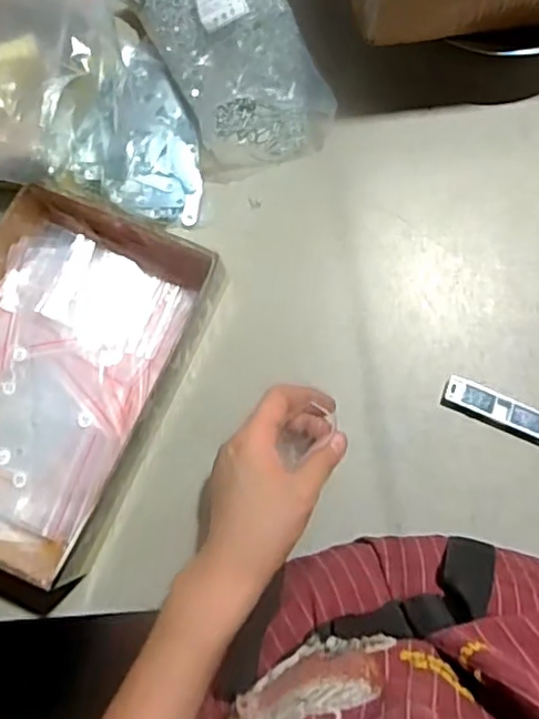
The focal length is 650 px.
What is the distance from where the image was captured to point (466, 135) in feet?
1.860

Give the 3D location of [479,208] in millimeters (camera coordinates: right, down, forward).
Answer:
(194, -138, 568)

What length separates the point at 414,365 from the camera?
556 millimetres

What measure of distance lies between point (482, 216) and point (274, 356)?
22.7 cm

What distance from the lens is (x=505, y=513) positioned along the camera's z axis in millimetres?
534

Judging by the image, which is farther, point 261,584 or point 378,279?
point 378,279

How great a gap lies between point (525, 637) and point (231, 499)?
0.648ft

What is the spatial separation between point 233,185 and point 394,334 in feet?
0.660

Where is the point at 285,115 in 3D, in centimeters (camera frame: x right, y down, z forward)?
(1.5, -23.2, 58.7)

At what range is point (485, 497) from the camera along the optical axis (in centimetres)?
53.6

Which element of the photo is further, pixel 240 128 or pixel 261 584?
pixel 240 128

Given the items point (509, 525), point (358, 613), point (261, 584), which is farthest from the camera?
point (509, 525)

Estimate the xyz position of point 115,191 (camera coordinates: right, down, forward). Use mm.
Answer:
(-136, -151, 573)

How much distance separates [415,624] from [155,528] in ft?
0.785

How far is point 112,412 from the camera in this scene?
545mm

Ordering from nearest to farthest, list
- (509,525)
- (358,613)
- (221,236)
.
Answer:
1. (358,613)
2. (509,525)
3. (221,236)

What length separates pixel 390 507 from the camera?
1.802 feet

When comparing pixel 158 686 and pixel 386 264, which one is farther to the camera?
pixel 386 264

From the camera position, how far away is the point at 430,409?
55.1 centimetres

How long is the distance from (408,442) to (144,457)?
212 mm

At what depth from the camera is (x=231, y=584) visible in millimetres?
447

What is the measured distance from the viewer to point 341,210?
0.584 metres

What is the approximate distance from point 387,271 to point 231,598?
0.920ft
